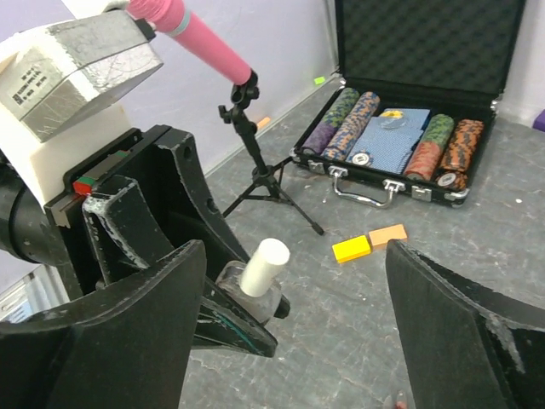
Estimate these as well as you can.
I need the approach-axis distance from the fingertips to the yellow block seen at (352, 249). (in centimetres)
Roughly 20.4 centimetres.
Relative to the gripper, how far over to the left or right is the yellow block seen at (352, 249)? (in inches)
Roughly 3.1 inches to the right.
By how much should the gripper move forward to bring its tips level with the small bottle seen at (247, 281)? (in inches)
Around 0.2 inches to go.
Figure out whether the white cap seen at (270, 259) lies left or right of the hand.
That's left.
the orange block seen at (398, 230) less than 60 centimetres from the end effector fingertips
Yep.
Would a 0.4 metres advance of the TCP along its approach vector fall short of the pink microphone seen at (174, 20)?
Nope.
